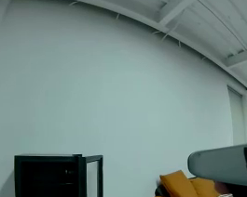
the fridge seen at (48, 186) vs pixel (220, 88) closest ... The fridge seen at (48, 186)
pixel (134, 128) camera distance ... 1.4 m
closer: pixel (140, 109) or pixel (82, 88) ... Pixel (82, 88)
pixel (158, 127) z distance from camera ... 1.6 m
